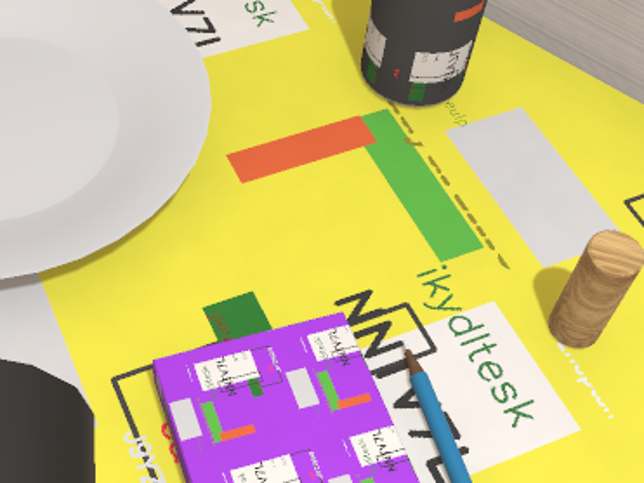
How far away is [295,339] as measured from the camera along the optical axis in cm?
51.4

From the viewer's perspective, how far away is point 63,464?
30.0 cm

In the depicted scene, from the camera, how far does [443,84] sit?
2.093 ft

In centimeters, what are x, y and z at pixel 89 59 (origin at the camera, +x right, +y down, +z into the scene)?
(-14.7, -11.5, 64.5)

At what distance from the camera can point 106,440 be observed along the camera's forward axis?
1.617ft

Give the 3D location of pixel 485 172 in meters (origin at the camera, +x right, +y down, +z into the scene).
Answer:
(0.097, -0.040, 0.626)

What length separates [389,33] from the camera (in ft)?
2.013

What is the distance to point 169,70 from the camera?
2.062ft

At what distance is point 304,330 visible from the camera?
1.700 feet

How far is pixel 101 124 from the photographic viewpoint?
613 mm

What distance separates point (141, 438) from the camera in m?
0.496

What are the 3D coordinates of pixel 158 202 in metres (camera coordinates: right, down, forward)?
(-0.089, -0.021, 0.555)
